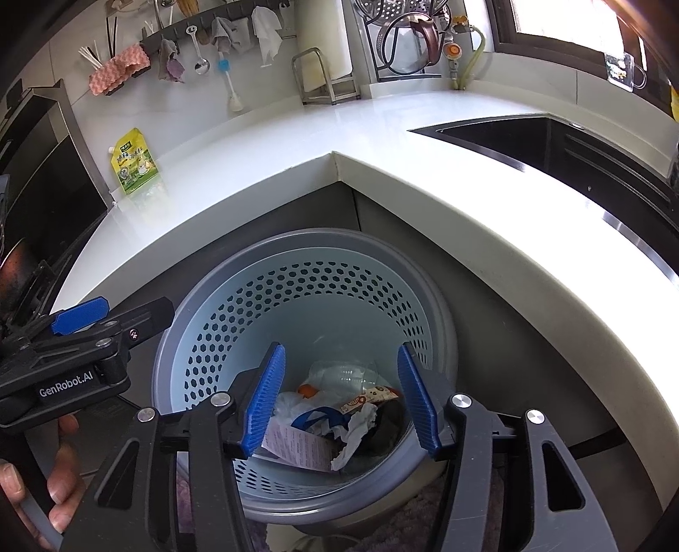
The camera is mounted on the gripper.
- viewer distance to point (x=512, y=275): 0.118 m
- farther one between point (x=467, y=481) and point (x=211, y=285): point (x=211, y=285)
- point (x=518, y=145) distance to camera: 0.318 m
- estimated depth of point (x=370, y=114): 0.360 m
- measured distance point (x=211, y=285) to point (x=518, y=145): 0.510 m
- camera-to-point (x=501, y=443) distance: 0.061 m
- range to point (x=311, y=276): 0.307 m
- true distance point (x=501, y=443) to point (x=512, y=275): 0.090 m
